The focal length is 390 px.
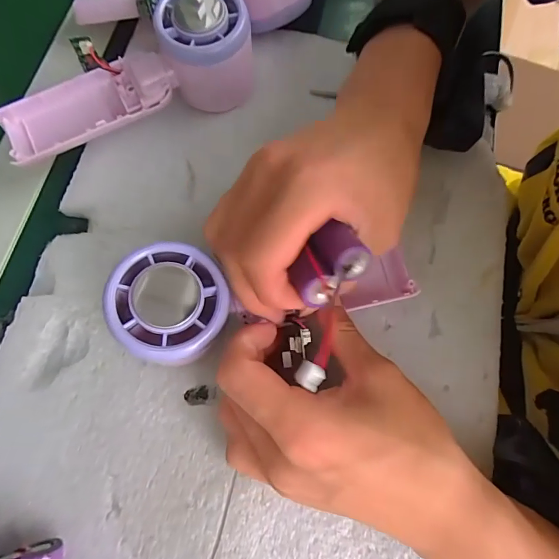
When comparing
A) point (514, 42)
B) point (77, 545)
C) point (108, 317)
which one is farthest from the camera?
point (514, 42)

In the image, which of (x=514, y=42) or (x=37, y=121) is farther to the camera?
(x=514, y=42)

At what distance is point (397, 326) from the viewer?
0.23 m

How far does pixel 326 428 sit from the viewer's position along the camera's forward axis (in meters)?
0.16

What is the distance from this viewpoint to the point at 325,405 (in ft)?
0.53

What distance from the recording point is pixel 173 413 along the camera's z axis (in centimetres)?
21.9

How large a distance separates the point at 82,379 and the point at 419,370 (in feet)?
0.63

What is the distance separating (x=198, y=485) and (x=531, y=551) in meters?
0.15

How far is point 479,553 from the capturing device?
0.17 metres

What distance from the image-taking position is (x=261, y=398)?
159 millimetres

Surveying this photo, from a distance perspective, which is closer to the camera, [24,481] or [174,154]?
[24,481]

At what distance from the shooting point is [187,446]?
0.21m

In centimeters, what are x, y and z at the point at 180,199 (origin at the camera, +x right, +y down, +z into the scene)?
(-6.5, -5.3, 25.7)

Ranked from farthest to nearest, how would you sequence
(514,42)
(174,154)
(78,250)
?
(514,42) → (174,154) → (78,250)

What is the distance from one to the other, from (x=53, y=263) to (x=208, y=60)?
15.3cm

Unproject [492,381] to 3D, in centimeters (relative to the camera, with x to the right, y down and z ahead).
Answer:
(12.4, 5.9, 22.6)

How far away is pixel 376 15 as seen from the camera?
0.22 m

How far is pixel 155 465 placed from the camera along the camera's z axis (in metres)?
0.21

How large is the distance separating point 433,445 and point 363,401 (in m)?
0.03

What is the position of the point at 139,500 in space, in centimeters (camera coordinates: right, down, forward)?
(-7.1, 11.3, 20.5)

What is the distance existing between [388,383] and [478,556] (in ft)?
0.25

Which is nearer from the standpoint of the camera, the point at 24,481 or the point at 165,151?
the point at 24,481
